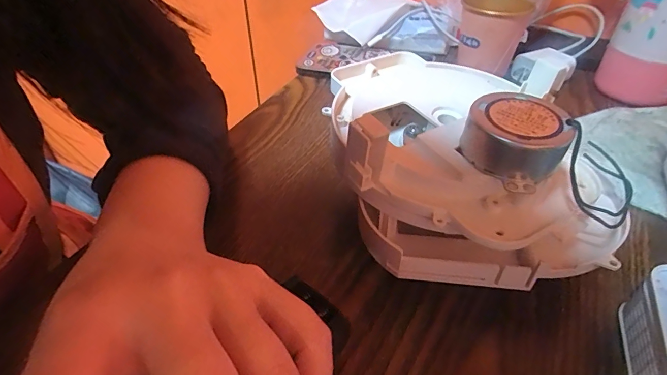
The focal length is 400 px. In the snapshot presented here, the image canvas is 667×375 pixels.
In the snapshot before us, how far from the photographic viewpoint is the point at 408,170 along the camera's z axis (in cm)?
20.2

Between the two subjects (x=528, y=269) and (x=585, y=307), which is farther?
(x=585, y=307)

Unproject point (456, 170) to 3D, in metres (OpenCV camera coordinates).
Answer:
(0.061, -0.008, 0.196)

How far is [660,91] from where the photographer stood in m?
0.341

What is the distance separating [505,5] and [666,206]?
21.4 centimetres

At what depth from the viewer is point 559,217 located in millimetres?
195

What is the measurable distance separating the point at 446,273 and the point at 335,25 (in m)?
0.398

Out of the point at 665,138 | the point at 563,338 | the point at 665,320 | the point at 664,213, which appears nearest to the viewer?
the point at 665,320

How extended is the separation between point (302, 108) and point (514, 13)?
0.203 m

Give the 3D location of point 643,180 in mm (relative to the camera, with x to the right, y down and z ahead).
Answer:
(210, -5, 270)

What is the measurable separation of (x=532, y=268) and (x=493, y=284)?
20mm

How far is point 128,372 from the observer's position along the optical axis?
0.100m

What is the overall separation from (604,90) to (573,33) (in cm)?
8.7

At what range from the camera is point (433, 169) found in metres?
0.199

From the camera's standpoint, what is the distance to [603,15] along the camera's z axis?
0.411 metres

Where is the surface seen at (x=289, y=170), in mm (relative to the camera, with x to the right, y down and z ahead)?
(-35, -13, 312)

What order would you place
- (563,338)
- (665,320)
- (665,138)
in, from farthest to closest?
(665,138) > (563,338) > (665,320)

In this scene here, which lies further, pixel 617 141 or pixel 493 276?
pixel 617 141

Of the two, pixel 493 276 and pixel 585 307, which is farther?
pixel 585 307

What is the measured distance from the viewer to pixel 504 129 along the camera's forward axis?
0.594 feet

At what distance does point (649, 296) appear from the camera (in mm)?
189

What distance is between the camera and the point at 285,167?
31.5cm

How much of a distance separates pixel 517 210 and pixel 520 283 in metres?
0.036
